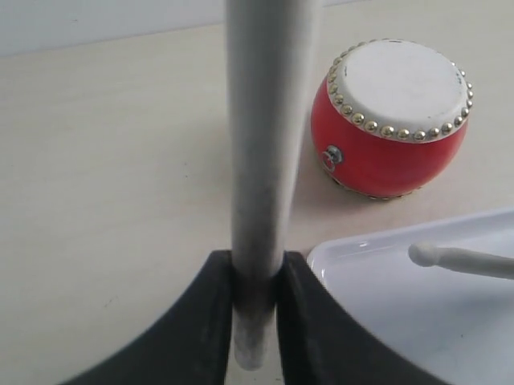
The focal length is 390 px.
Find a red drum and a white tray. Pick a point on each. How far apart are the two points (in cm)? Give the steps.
Red drum: at (393, 103), depth ≈ 33.5 cm
White tray: at (446, 320), depth ≈ 33.4 cm
Offset across the image ≈ 18.7 cm
Depth offset = 33.5 − 33.4 = 0.1 cm
Distance = √(offset across the image² + depth offset²) = √(18.7² + 0.1²) = 18.7 cm
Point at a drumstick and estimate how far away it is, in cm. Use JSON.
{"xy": [270, 32], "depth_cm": 5.8}
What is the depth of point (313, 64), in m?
0.533
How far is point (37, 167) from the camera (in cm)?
42.8
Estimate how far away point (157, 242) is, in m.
0.375
